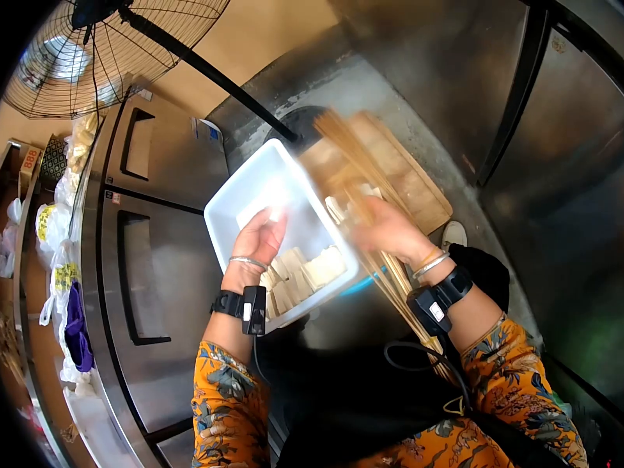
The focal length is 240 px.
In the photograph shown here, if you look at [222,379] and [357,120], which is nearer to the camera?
[222,379]

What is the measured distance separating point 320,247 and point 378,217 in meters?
0.225

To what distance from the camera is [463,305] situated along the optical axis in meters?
0.248

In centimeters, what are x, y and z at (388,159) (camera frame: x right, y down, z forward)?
(16.2, -16.3, 48.2)

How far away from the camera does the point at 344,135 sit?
20.84 inches

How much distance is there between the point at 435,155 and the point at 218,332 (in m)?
0.903

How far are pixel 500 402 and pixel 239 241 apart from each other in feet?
1.385

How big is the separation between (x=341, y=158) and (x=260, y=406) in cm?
52.2

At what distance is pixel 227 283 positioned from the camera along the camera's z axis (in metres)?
0.347

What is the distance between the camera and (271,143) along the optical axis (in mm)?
516

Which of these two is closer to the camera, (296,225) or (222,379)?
(222,379)

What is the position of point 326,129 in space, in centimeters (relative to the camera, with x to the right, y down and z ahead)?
(3.1, -25.9, 55.6)

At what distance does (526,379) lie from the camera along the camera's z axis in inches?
5.63

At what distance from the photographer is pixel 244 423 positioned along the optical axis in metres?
0.231

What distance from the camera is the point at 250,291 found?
322 mm

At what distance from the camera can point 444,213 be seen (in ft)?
1.393

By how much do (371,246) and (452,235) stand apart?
0.496 metres

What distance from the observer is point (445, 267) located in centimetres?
26.9

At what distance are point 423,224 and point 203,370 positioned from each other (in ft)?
1.499

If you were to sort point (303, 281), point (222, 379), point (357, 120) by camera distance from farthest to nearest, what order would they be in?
point (357, 120), point (303, 281), point (222, 379)

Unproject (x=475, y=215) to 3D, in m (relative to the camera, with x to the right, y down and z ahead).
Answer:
(0.569, -0.070, 0.698)

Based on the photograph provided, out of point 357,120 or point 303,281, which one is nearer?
point 303,281

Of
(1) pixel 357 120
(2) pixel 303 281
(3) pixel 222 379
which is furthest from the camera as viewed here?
(1) pixel 357 120
